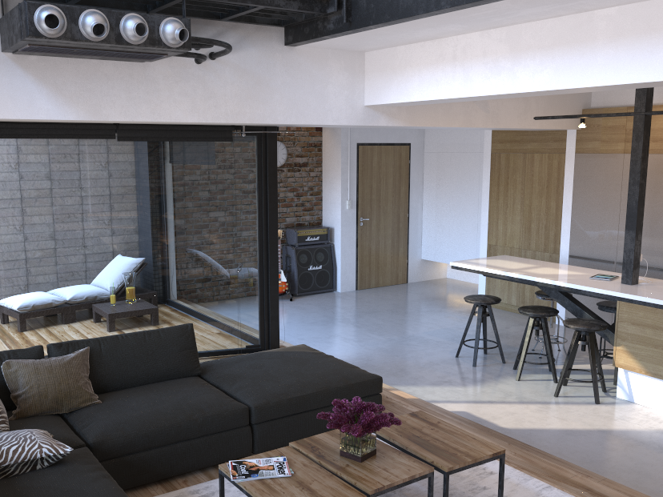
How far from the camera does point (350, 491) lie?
311cm

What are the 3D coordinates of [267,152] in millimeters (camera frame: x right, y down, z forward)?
(-573, -850, 6319)

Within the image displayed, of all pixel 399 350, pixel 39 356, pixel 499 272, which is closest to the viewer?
pixel 39 356

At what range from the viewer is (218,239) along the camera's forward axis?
633 cm

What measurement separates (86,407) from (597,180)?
5.98 metres

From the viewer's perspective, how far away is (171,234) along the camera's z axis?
619cm

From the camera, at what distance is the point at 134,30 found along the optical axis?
4216mm

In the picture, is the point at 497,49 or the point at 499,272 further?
the point at 499,272

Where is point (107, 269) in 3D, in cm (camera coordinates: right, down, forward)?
(-193, 18, 606)

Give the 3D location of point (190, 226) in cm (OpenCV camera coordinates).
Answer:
(-124, -20, 623)

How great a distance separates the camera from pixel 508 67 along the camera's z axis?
4.93m

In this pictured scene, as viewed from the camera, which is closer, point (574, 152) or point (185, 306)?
point (185, 306)

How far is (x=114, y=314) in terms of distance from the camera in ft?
20.1

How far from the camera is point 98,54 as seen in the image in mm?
4592

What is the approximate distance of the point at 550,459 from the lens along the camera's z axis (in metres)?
4.50

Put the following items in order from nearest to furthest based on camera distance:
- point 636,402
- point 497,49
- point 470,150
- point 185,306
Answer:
1. point 497,49
2. point 636,402
3. point 185,306
4. point 470,150

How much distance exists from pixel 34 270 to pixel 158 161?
1.38 m

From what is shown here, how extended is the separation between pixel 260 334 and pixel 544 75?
3.36 metres

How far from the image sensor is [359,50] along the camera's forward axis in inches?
239

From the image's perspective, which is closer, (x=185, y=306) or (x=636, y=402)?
(x=636, y=402)

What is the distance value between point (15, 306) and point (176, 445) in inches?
106

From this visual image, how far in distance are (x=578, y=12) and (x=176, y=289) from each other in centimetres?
386

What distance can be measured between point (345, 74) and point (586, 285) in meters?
2.72
